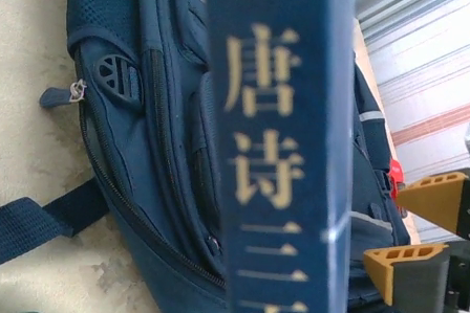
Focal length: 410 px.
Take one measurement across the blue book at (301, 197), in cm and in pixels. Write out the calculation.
Real size ≈ 1.5 cm
Endpoints: (221, 197), (349, 197)
Size in pixels = 349 - 221 = 128 px
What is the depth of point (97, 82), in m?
0.245
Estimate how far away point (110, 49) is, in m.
0.260
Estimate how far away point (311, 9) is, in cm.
4.1
